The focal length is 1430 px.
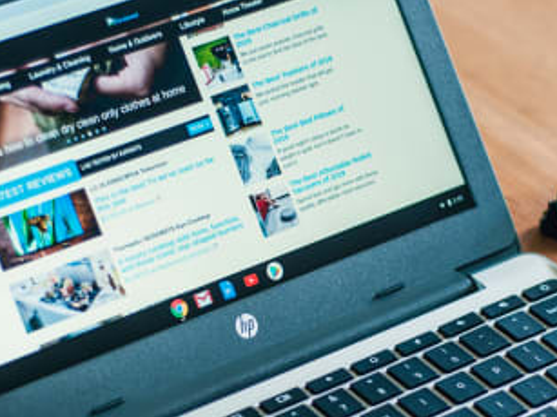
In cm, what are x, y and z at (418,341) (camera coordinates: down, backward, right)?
(8, -87, 9)

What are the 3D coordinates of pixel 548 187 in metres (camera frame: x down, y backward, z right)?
(-0.02, -1.05, 0.20)

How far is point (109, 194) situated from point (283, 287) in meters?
0.12

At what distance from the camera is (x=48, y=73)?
2.72 feet

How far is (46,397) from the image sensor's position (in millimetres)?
802

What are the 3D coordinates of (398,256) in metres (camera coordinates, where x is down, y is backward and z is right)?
(0.03, -0.91, 0.08)

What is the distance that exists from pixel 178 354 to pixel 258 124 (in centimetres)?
15

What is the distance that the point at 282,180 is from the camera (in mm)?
881

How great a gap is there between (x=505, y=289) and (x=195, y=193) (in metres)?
0.21

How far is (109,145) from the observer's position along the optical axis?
2.74ft

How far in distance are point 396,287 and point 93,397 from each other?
211mm

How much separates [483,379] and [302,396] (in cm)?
11

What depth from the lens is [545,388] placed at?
841 millimetres

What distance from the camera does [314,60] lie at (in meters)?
0.90

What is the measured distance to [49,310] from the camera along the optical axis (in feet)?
2.66

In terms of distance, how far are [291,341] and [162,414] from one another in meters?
0.10

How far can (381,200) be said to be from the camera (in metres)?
0.91

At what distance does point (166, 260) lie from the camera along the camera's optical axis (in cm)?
84
